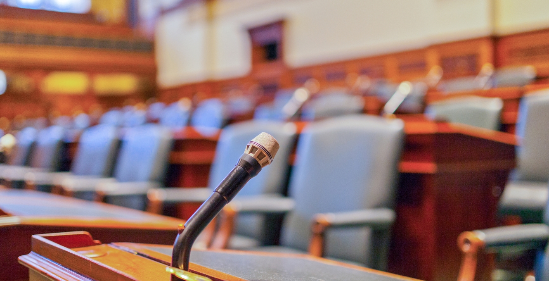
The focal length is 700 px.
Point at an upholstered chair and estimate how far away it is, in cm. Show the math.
Location: (337, 191)
Endpoints: (294, 252), (389, 120)
Span in pixels = √((389 − 294)² + (252 − 120)²) = 163 px
Physical span ≈ 74.1 cm
Depth = focal length × physical span ÷ span in pixels = 700 × 74.1 ÷ 163 = 318.2 cm
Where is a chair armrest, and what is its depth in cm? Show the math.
Location: (248, 207)
Endpoints: (212, 239), (287, 197)
Span in pixels = √((287 − 212)² + (239 − 197)²) = 86 px
Physical span ≈ 40.8 cm
Depth = focal length × physical span ÷ span in pixels = 700 × 40.8 ÷ 86 = 332.1 cm
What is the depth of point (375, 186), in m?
3.096
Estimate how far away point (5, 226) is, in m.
2.295
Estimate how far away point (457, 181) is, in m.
3.497
